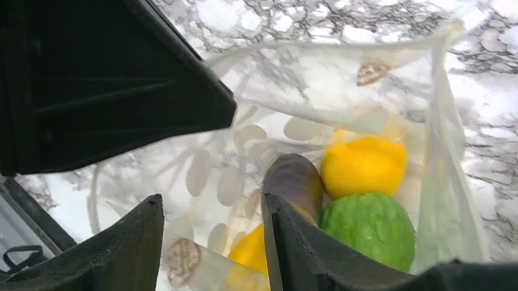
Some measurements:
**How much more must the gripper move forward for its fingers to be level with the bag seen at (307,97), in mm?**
218 millimeters.

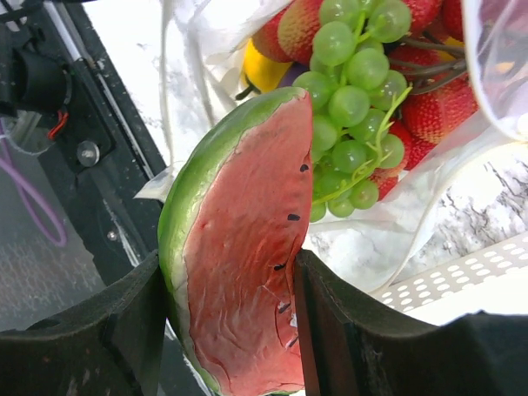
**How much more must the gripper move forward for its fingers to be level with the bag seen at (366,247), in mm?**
104 millimeters.

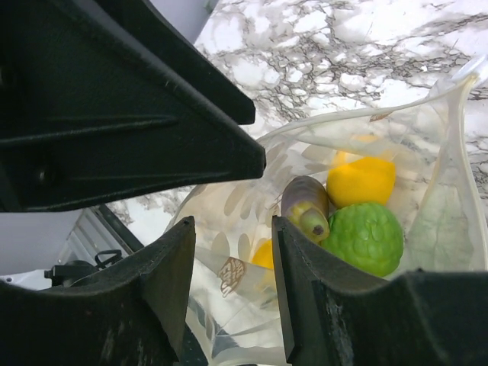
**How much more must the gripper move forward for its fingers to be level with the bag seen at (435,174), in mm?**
123 millimeters.

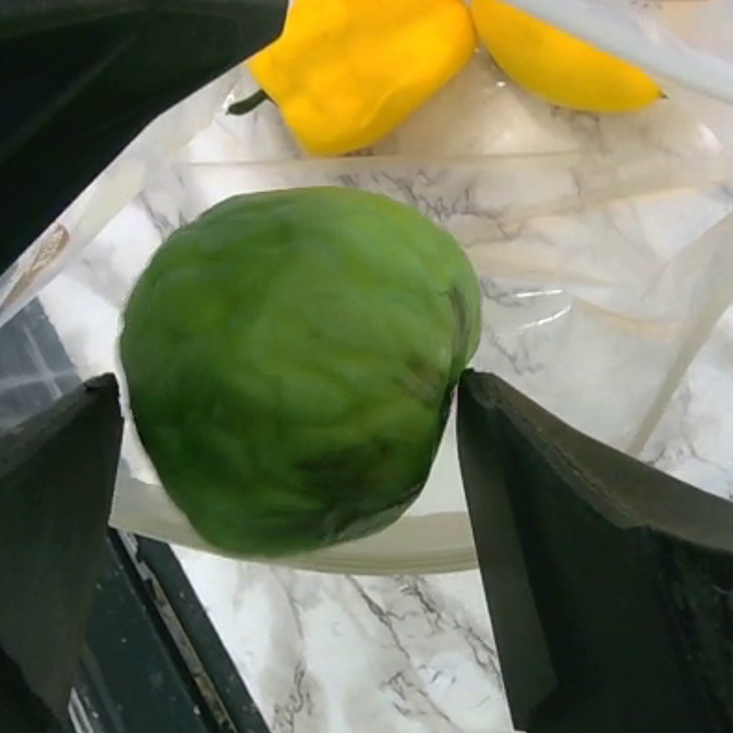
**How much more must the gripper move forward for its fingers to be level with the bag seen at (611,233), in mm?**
121 millimeters.

